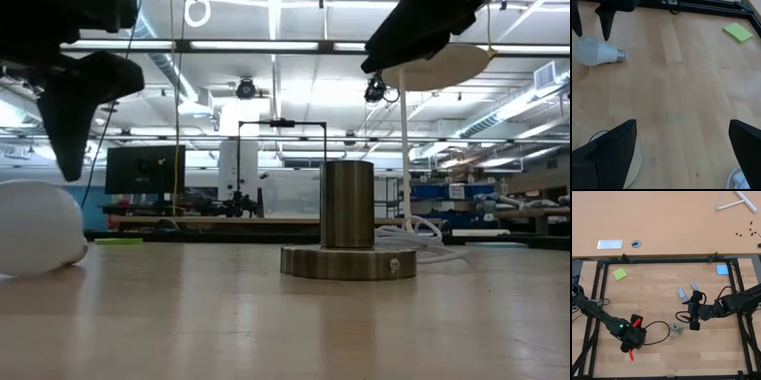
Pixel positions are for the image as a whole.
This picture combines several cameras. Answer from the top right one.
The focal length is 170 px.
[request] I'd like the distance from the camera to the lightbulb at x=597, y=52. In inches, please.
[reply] 12.6in
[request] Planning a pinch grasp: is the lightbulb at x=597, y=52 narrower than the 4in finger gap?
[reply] yes
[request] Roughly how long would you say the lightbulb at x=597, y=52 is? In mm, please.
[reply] 84mm
